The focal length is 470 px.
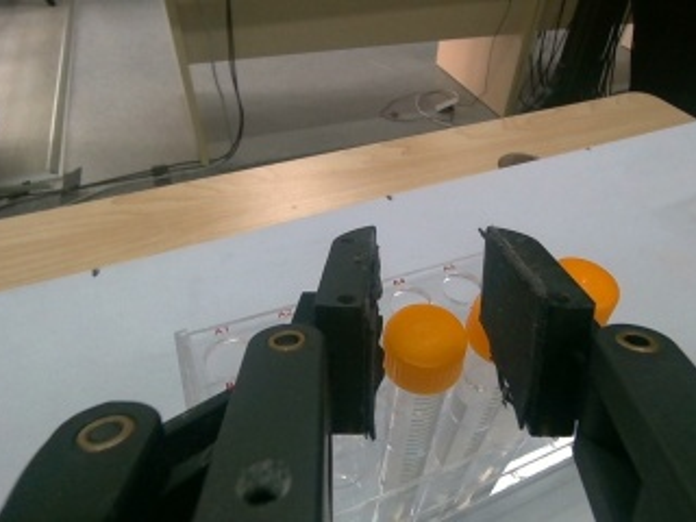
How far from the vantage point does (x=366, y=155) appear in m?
0.428

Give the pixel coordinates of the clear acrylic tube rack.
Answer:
(218, 357)

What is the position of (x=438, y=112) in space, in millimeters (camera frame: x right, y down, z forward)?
(367, -602, 1878)

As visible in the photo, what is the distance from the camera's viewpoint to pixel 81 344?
0.843ft

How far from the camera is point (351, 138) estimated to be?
1.708 meters

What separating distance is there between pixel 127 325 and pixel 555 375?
0.806 feet

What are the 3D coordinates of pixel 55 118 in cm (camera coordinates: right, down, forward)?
(-106.5, -52.2, 178.7)

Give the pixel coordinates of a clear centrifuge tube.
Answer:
(416,418)

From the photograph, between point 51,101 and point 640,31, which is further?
point 51,101

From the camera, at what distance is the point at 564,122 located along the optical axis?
0.478m

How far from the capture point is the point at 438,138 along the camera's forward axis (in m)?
0.453

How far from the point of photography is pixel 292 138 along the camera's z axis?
5.577 feet

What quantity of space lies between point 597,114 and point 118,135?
1653 millimetres

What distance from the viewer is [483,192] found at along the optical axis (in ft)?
1.174

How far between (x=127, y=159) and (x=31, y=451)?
1.563 metres

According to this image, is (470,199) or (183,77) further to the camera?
(183,77)

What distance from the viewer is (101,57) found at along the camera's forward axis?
2196mm

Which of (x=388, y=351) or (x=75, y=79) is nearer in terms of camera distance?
(x=388, y=351)

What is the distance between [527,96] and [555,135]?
57.56 inches
